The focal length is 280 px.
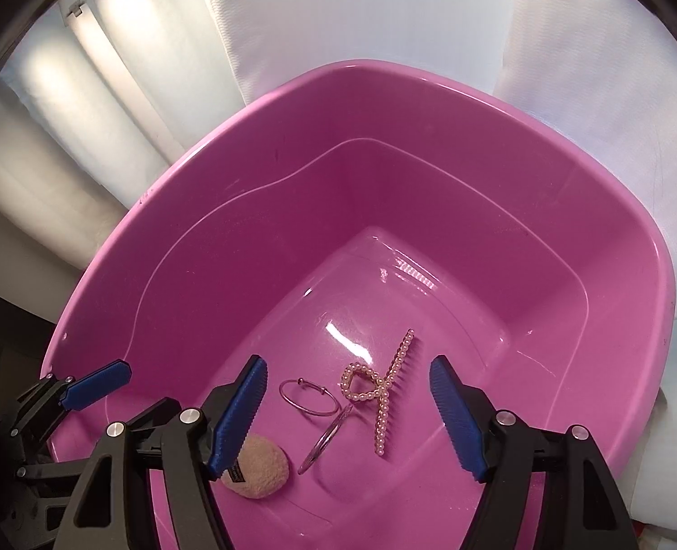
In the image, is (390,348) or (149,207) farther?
(390,348)

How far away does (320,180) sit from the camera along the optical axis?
8.60 inches

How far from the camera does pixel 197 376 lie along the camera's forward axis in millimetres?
244

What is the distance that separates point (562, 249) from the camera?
129 millimetres

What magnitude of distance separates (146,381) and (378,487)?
233 millimetres

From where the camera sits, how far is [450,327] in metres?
0.25

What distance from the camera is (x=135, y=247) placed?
13.9 centimetres

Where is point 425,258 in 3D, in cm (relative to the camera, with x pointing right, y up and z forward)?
(8.7, 1.8, 27.1)

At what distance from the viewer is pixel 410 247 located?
279 millimetres

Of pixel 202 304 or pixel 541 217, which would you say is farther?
pixel 202 304

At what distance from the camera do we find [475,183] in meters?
0.16

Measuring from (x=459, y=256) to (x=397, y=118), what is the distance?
127 mm

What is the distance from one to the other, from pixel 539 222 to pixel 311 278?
21.9 cm

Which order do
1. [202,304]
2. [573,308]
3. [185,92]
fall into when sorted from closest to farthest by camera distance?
[573,308] → [202,304] → [185,92]

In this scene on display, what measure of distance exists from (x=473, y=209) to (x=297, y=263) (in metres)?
0.17

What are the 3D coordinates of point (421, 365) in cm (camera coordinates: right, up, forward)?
(7.7, -8.3, 23.9)

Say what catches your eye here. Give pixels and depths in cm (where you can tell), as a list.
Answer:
- pearl hair clip (383, 394): 20.8 cm
- larger bangle (324, 440)
- thin small bangle (302, 381)

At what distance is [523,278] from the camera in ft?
0.57
